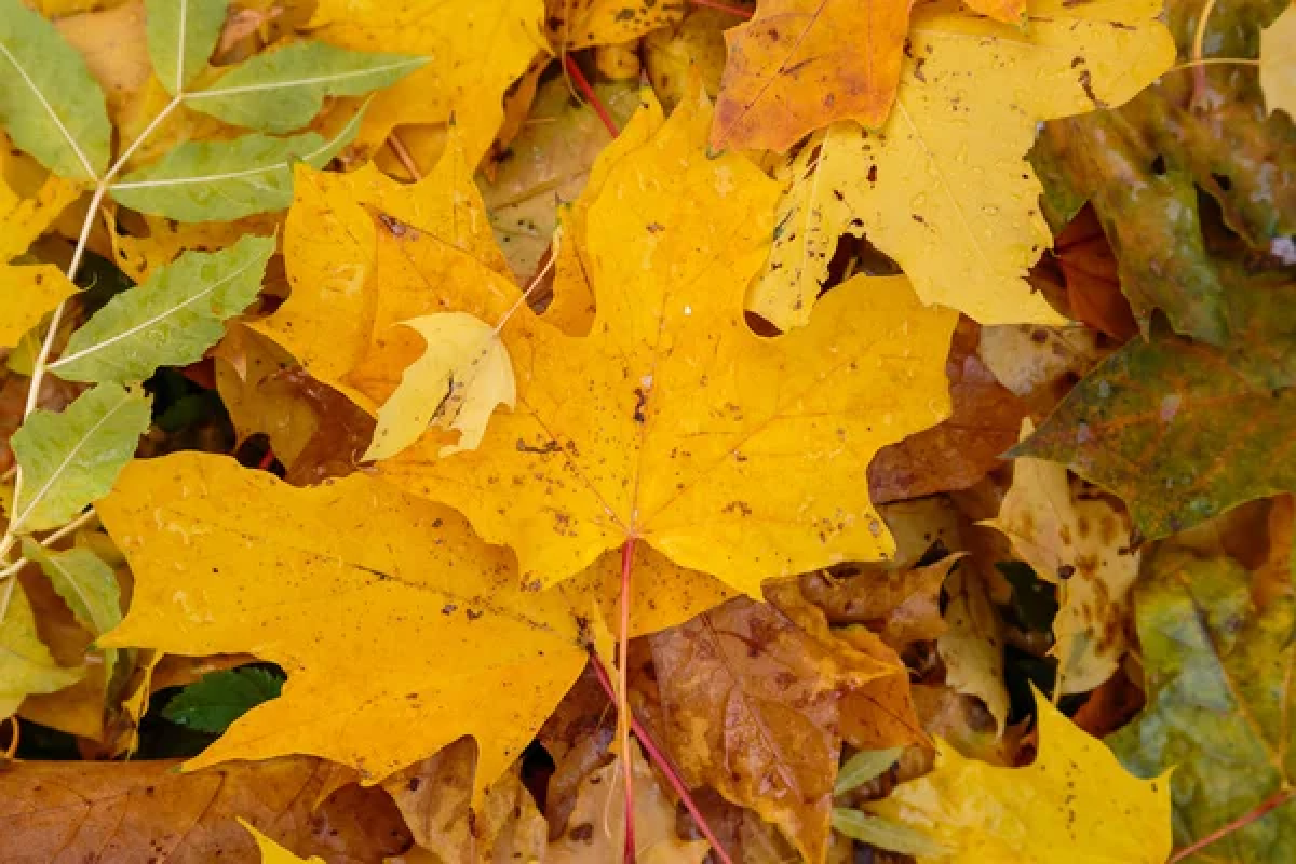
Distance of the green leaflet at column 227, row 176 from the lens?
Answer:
41.7 centimetres.
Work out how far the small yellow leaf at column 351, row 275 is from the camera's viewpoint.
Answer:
39.8 centimetres.
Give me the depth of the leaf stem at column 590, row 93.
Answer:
44.1 centimetres.
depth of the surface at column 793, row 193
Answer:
40.3 centimetres.
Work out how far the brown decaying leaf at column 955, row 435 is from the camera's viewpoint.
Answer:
43.5 centimetres.
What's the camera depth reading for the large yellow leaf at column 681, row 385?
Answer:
39.3 centimetres.
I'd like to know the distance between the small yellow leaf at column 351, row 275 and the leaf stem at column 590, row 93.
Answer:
8.5 centimetres.
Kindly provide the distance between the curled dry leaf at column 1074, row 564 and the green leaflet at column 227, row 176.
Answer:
22.7 centimetres.
